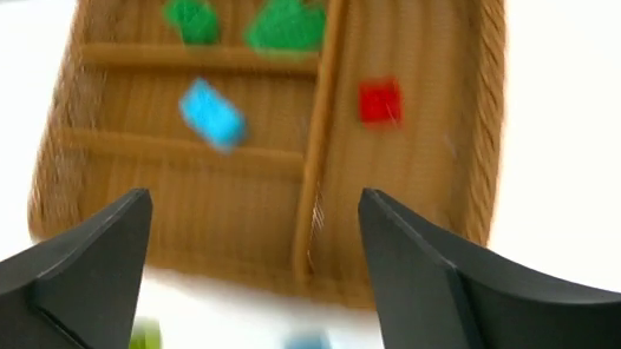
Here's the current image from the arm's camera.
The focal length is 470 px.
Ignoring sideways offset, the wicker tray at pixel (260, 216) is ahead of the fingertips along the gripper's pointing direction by 0.136 metres.
